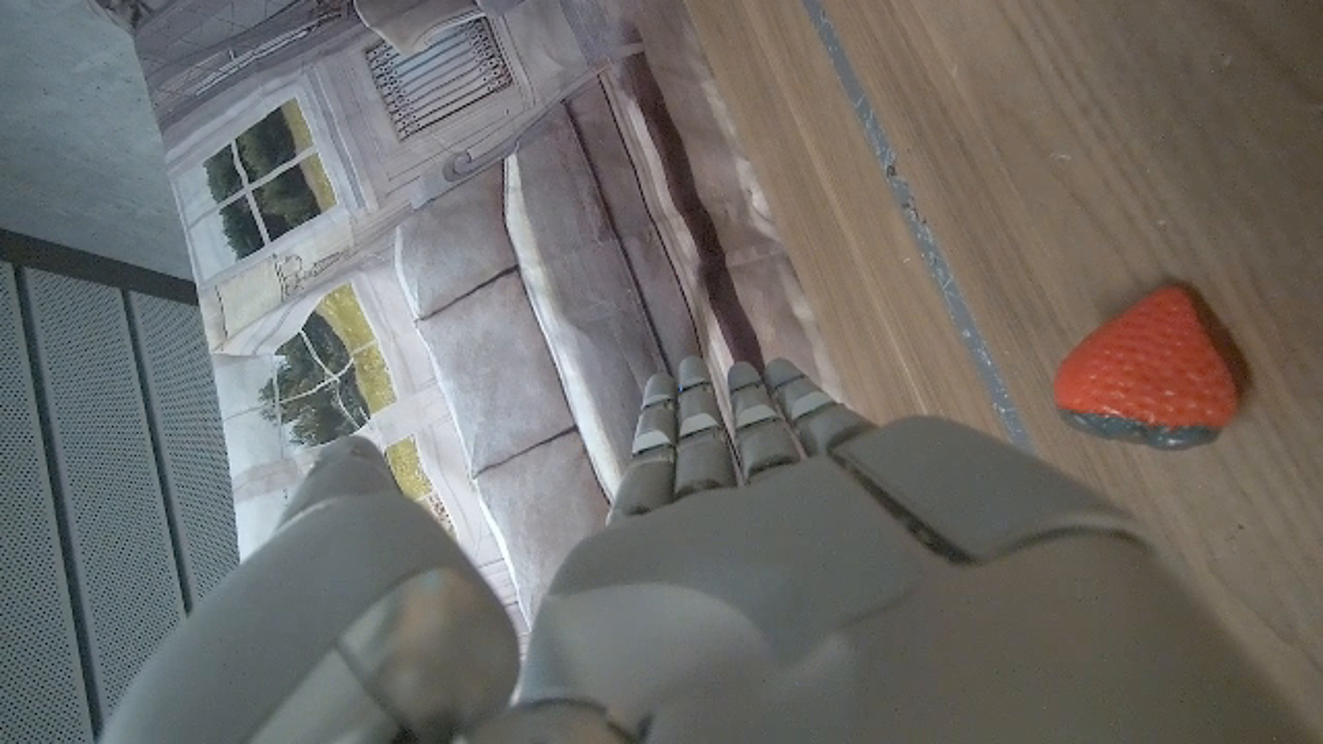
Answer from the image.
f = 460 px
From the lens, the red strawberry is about 14.7 centimetres away.
